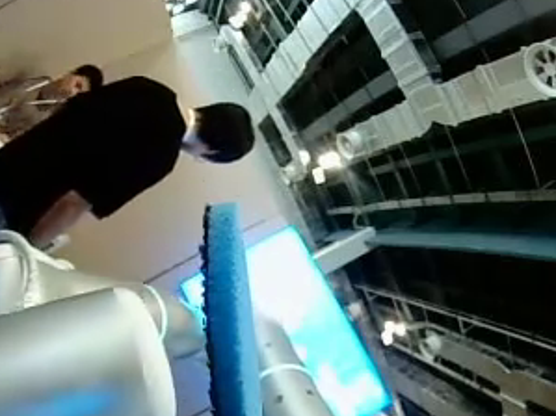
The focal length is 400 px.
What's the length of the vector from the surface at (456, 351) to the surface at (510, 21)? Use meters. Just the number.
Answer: 4.214
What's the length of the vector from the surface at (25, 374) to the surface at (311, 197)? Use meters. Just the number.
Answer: 6.885
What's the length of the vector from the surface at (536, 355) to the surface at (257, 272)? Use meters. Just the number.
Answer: 3.736
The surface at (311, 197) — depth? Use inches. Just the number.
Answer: 275.2
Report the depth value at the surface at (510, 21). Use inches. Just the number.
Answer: 112.8
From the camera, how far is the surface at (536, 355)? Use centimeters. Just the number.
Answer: 358.0
